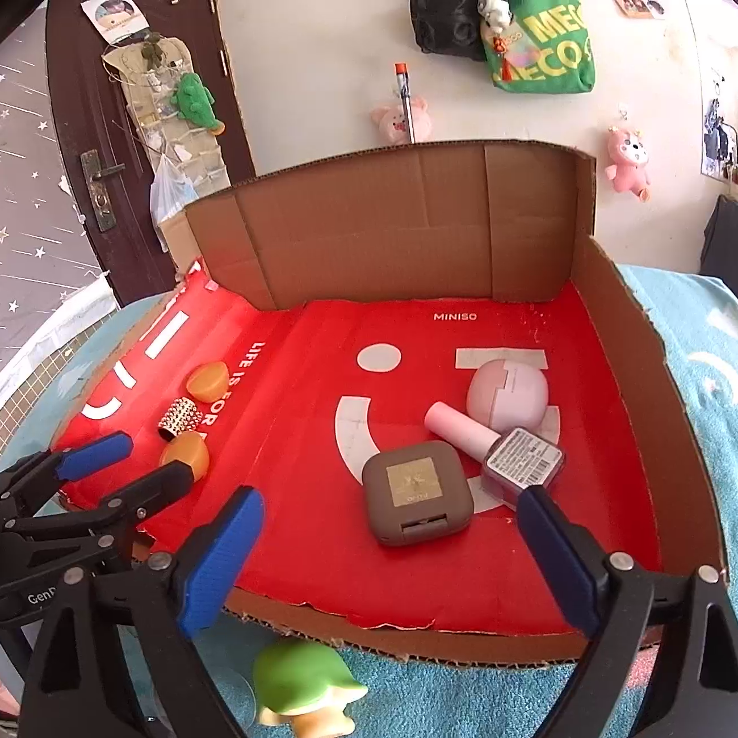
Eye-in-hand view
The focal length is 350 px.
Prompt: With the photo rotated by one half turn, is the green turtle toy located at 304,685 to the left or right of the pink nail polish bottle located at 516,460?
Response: right

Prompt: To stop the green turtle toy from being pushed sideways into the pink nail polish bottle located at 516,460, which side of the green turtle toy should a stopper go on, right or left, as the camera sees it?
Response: right

